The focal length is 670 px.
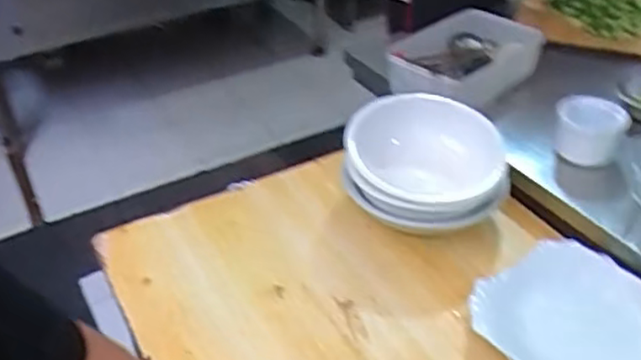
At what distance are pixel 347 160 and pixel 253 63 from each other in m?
1.63

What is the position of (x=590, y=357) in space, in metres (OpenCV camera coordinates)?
(0.313, 0.205, 0.778)

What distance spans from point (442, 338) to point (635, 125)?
1.385ft

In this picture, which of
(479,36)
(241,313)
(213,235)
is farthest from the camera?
(479,36)

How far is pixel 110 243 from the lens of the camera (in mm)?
999

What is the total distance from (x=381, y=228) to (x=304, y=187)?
0.543 ft

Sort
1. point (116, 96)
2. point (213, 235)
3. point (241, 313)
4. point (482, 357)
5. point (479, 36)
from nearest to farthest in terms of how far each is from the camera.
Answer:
point (482, 357)
point (241, 313)
point (213, 235)
point (479, 36)
point (116, 96)

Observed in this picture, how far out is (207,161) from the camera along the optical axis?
236.9cm

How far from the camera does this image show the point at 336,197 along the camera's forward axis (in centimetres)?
102.5

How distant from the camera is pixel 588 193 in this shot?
1024 mm

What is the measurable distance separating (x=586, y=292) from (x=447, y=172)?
269 millimetres

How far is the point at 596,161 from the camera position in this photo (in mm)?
989

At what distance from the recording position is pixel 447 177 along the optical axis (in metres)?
1.02

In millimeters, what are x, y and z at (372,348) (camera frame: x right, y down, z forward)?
(64, 208, 829)

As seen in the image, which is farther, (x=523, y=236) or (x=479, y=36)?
(x=479, y=36)

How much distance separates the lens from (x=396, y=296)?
0.89 m

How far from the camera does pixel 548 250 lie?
2.965 ft

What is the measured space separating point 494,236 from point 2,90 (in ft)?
7.48

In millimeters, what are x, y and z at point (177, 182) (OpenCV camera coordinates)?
(-486, 7, 2291)

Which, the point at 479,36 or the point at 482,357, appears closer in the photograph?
the point at 482,357

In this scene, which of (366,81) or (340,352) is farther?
(366,81)

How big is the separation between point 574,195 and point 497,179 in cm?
22.2

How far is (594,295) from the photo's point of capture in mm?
850
